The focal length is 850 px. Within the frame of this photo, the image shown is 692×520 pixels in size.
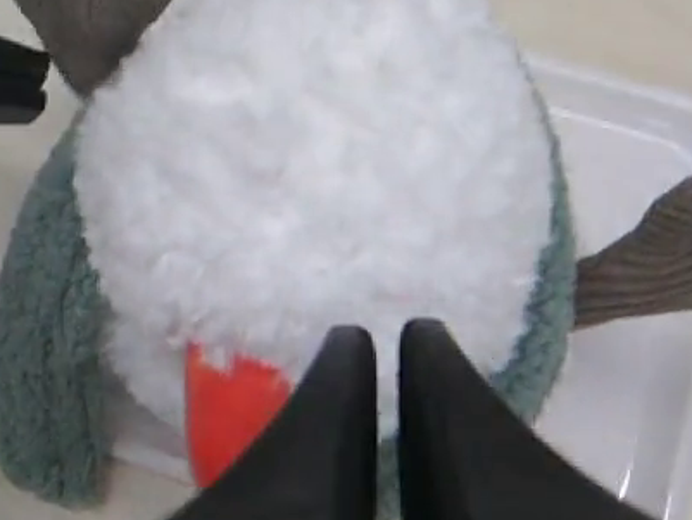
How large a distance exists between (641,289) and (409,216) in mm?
85

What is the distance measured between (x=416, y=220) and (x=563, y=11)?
0.237 m

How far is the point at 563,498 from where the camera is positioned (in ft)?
0.240

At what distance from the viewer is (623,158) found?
35.1cm

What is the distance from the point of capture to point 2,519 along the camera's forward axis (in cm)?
33.0

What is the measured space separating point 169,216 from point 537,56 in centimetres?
23.4

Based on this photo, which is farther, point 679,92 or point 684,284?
point 679,92

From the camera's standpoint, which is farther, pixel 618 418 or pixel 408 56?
pixel 618 418

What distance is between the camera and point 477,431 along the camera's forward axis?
0.086 metres

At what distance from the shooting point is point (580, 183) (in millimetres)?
350

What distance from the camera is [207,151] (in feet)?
0.561

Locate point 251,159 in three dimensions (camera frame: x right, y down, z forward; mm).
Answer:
(-19, -20, 169)

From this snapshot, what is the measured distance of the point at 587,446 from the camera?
32.5 cm

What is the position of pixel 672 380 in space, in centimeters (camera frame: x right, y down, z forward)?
(12.3, 4.5, 32.8)

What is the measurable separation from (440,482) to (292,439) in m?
0.016

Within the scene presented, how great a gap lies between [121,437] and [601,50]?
25.3 centimetres

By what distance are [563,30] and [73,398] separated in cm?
25.3

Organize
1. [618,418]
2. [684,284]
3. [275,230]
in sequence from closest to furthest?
1. [275,230]
2. [684,284]
3. [618,418]

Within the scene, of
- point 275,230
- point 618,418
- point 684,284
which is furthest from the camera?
point 618,418

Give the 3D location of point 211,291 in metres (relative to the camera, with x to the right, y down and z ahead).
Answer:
(-0.027, 0.006, 0.174)

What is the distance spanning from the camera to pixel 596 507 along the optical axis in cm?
7.2

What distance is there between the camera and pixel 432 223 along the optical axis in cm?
17.2

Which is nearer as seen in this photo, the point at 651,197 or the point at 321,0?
the point at 321,0
